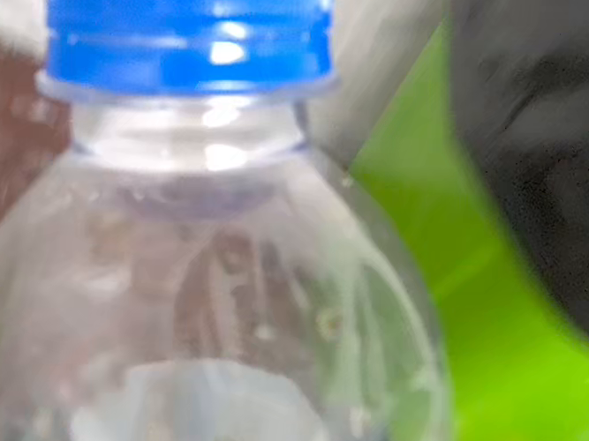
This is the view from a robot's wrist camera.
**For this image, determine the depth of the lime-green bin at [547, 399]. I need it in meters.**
Depth: 0.308 m.

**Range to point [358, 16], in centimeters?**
It's 52.9 cm away.

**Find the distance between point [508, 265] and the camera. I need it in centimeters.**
About 28.6 cm from the camera.

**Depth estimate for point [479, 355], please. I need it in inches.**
I'd estimate 12.2 in.

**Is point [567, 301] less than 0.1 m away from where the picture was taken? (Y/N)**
N

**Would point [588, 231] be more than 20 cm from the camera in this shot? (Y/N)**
Y

